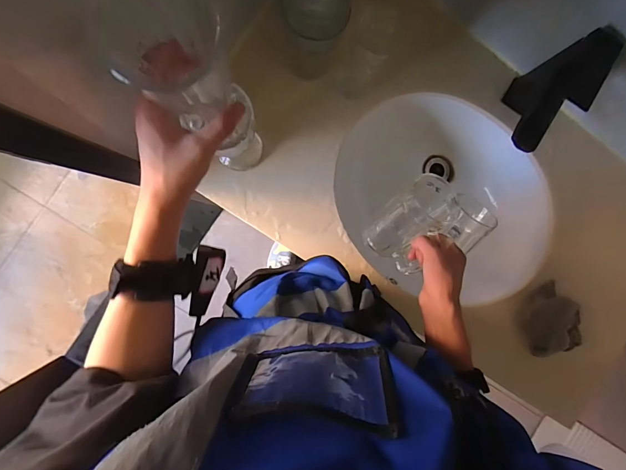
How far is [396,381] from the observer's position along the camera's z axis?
0.252m

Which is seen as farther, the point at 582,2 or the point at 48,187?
the point at 48,187

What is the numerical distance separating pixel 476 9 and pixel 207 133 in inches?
19.53

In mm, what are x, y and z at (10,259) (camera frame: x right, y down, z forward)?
(-1020, 84, 1279)

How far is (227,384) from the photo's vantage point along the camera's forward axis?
0.792ft

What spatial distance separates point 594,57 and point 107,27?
568mm

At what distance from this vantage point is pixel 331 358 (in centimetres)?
27.2

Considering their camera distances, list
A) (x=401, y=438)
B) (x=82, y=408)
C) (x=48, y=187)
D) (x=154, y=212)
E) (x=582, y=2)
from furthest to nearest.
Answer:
(x=48, y=187) > (x=582, y=2) > (x=154, y=212) > (x=82, y=408) > (x=401, y=438)

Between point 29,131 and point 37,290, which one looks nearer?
point 29,131

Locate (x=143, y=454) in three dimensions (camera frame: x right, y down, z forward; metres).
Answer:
(-0.081, 0.105, 0.177)

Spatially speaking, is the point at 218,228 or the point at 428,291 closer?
the point at 428,291

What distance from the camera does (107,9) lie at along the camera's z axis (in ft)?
1.059

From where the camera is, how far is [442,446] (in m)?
0.201

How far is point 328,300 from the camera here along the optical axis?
0.440m

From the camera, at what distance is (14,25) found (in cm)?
26.8

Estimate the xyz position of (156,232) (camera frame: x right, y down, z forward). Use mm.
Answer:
(-139, -2, 330)

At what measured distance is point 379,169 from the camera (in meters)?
0.801

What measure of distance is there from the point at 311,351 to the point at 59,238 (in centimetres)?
133.6

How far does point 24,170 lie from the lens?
127.6cm

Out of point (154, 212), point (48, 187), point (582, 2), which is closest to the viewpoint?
point (154, 212)

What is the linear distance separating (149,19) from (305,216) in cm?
33.1

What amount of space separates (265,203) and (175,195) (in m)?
0.265

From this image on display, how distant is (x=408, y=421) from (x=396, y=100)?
2.191 feet
